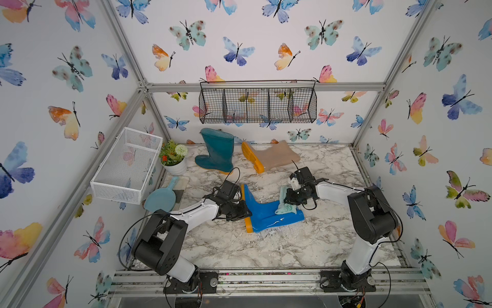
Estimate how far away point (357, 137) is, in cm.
121.0
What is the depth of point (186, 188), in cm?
102.7
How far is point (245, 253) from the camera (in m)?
0.827
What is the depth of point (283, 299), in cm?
72.7
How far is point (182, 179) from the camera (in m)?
1.062
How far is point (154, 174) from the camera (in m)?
1.098
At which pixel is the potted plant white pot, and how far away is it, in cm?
(179, 168), 102.0 cm
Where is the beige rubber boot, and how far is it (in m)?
(281, 152), 1.181 m
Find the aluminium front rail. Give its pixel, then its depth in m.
(131, 283), 0.763 m
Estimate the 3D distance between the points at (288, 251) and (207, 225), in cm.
38.3
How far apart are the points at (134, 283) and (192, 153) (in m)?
0.689
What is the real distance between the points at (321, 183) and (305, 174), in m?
0.108
